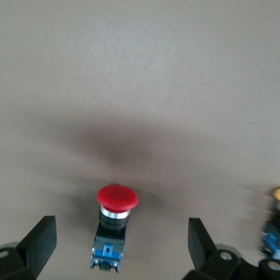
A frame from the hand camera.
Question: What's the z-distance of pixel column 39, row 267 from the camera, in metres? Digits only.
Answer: 0.126

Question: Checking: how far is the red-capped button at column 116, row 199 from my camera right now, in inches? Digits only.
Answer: 8.1

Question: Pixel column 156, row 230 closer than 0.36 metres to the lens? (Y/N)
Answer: Y

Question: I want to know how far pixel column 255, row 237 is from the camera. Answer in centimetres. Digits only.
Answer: 24.9

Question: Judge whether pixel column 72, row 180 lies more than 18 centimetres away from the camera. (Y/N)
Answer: Y

